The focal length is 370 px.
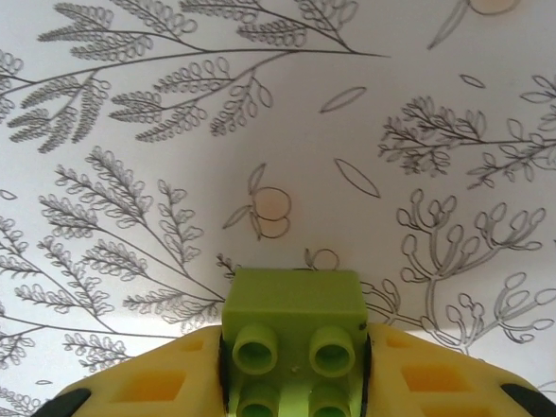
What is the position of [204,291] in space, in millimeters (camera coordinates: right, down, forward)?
(-20, 23, 101)

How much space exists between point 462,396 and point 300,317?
34 millimetres

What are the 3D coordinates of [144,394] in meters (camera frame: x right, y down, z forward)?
(-0.026, 0.037, 0.074)

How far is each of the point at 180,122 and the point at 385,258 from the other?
0.199 ft

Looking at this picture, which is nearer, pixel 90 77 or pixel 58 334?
pixel 90 77

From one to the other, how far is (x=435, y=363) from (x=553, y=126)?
5.9 cm

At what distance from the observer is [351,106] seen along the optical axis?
8.3 centimetres

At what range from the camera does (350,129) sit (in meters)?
0.08

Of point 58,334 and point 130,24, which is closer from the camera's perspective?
point 130,24

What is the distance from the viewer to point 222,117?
0.282 ft

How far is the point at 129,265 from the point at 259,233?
37 mm

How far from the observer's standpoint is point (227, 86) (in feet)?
0.28

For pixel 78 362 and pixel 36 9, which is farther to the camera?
pixel 78 362

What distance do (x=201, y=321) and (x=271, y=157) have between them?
51 millimetres

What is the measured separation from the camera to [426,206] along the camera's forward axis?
8.8 centimetres

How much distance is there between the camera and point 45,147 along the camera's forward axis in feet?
0.30

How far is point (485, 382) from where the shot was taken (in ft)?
0.21

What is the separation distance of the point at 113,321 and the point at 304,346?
58 millimetres

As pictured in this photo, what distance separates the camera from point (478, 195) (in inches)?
3.40

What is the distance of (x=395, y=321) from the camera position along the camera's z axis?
0.325ft

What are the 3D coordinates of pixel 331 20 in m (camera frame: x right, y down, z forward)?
(0.011, -0.040, 0.078)
